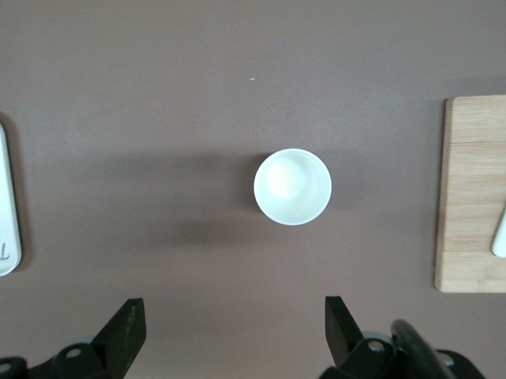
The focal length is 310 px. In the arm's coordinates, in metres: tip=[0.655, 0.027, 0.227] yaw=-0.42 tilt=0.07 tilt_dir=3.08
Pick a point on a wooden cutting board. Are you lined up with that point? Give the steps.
Wooden cutting board: pixel (475, 205)
Spot straight below the gripper: (257, 212)
Error right in the image ~ 0.262 m
Error up in the image ~ 0.011 m
Image right, in the arm's axes = (cos(yaw), sin(yaw)) = (cos(-0.42), sin(-0.42)) = (0.913, -0.408)
Image up, in the arm's axes = (-sin(yaw), cos(yaw)) = (0.408, 0.913)
Move = error right * image right + error up * image up = 0.262 * (0.913, -0.408) + 0.011 * (0.408, 0.913) = (0.244, -0.097) m
New position = tip + move = (0.655, 0.027) + (0.244, -0.097) = (0.899, -0.070) m
Length of the move = sqrt(0.244**2 + (-0.097)**2) = 0.263 m
Lined up (within 0.02 m)? 0.263 >= 0.02, so no
